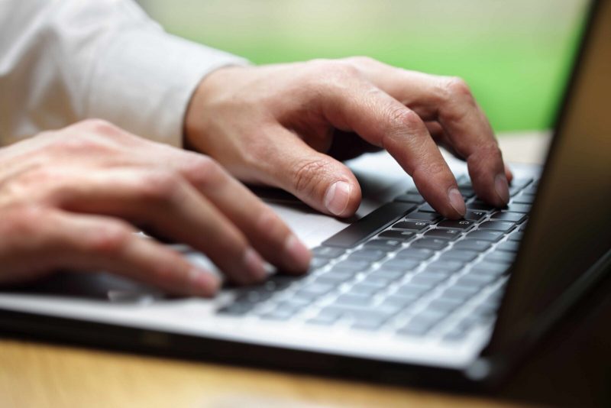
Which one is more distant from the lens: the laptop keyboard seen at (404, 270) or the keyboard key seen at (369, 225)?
keyboard key
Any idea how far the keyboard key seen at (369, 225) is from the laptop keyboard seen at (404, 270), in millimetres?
113
